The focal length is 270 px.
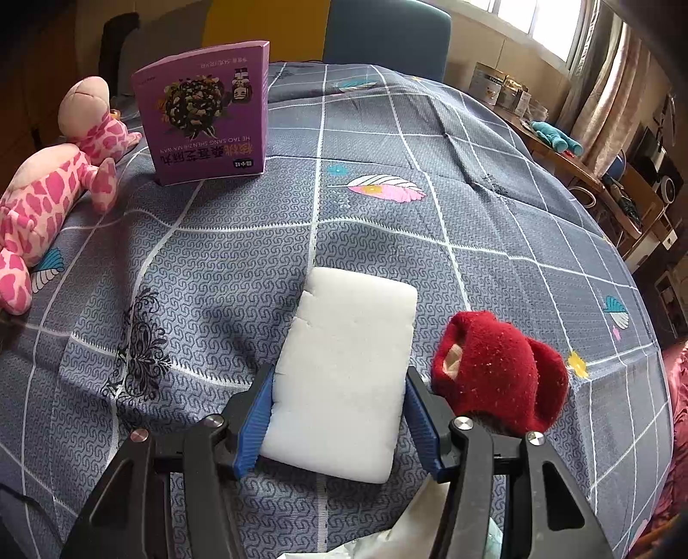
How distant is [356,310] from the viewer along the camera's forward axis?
12.0 cm

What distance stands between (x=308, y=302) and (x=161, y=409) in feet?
0.29

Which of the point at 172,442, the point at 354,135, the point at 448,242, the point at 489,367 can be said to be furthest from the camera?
the point at 354,135

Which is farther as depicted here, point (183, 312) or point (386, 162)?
point (386, 162)

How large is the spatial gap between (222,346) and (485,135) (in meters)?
0.43

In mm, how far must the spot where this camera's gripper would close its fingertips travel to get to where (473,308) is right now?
96

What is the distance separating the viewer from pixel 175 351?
10.8 cm

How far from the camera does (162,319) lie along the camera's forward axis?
114 millimetres

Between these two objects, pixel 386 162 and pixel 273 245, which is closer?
pixel 273 245

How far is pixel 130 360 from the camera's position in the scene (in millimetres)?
101

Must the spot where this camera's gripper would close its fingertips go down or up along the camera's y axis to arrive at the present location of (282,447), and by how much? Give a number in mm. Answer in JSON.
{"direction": "down", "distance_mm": 22}

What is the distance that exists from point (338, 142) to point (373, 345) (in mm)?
244

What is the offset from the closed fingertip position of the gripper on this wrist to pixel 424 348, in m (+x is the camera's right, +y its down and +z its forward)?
(0.046, -0.010, 0.008)

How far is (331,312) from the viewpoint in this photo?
120mm

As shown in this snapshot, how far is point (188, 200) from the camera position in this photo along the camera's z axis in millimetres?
178

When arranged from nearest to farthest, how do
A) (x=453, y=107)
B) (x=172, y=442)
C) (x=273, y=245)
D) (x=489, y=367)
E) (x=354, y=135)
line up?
(x=172, y=442)
(x=489, y=367)
(x=273, y=245)
(x=354, y=135)
(x=453, y=107)

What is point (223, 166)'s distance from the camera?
0.19 m

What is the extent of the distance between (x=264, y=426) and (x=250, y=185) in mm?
183

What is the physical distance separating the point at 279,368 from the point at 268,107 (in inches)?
16.39

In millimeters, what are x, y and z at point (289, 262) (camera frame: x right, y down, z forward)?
(-29, -23, 157)

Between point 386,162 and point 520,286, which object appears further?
point 386,162

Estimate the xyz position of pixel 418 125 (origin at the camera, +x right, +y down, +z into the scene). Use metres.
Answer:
(0.111, -0.241, 0.294)

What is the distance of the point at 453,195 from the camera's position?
224 mm

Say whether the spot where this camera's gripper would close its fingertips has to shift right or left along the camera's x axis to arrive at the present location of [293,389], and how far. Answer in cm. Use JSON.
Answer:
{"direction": "left", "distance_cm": 1.9}

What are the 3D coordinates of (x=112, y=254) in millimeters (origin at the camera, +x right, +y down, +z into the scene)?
(-159, -32, 134)

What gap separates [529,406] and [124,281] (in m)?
0.24

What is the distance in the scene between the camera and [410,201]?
20.6 cm
